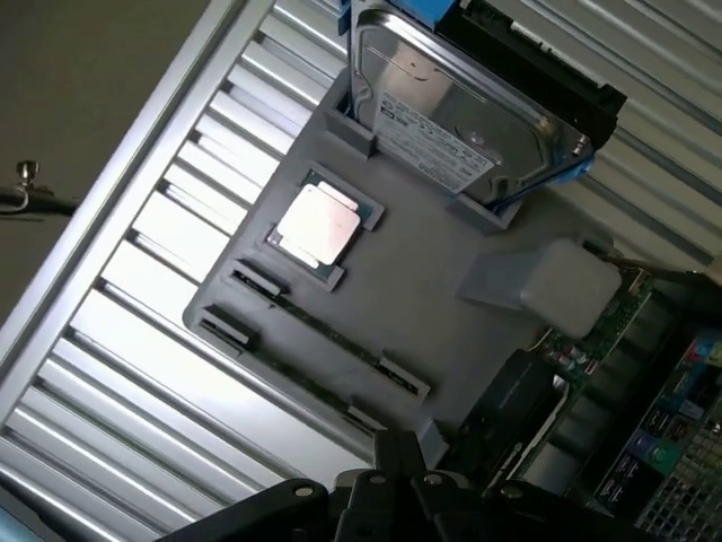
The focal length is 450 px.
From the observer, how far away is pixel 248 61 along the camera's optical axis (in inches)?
11.85

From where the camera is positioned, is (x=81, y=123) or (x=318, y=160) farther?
(x=81, y=123)

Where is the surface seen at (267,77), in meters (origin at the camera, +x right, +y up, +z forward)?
(-0.063, 0.136, 0.302)

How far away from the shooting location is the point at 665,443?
0.855ft

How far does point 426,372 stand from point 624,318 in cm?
12.3

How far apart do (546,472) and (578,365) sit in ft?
0.392

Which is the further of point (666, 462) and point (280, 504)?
point (666, 462)

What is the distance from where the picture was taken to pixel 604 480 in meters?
0.286

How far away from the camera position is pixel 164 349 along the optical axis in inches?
11.88

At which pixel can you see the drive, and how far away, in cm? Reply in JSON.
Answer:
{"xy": [452, 112], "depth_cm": 17.7}

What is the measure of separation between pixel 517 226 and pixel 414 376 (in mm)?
122

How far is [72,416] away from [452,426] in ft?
0.849

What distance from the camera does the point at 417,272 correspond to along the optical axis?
0.295 metres

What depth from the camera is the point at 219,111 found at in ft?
0.986

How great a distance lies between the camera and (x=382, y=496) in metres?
0.099

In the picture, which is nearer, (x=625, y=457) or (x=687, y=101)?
(x=625, y=457)

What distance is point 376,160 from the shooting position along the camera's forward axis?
295mm

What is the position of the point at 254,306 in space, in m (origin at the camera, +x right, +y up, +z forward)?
(-0.070, -0.020, 0.294)
